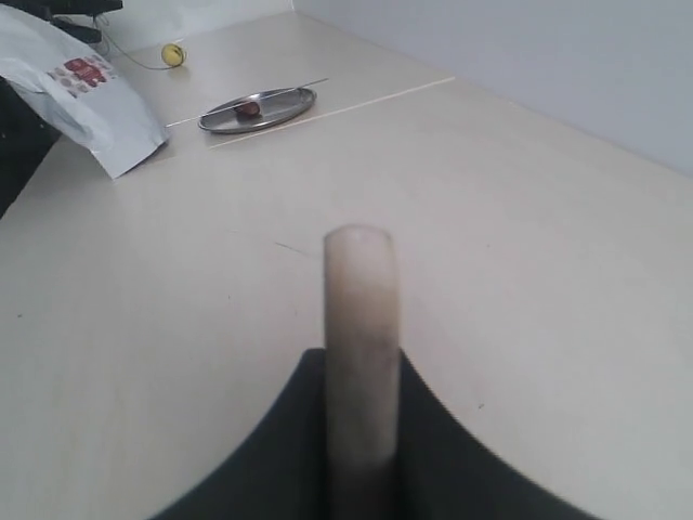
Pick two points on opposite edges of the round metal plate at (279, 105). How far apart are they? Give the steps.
Physical size ≈ 19.5 cm
Edges: (200, 127), (315, 95)
Size in pixels = sqrt((315 - 200)^2 + (127 - 95)^2) = 119 px
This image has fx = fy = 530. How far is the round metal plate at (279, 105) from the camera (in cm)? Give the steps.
Distance from the camera = focal length * physical size / size in pixels = 530 * 19.5 / 119 = 86.8 cm
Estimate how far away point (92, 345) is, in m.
0.437
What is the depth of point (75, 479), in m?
0.325
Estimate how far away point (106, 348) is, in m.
0.430
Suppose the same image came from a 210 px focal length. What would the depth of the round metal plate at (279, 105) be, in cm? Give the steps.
Distance from the camera = focal length * physical size / size in pixels = 210 * 19.5 / 119 = 34.4 cm
